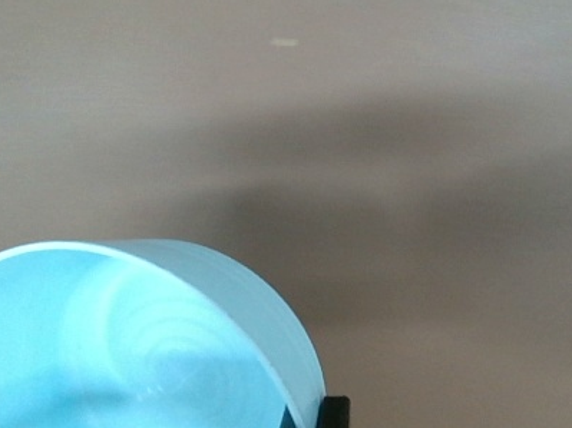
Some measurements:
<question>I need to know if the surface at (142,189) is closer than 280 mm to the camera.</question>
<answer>no</answer>
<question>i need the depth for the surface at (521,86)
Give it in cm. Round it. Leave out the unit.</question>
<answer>26</answer>
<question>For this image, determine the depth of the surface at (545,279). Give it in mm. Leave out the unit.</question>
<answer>279</answer>
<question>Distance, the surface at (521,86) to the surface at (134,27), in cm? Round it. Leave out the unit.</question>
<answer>21</answer>
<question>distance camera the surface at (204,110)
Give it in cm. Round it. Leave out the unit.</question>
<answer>32</answer>
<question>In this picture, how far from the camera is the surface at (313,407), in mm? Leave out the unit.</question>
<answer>144</answer>
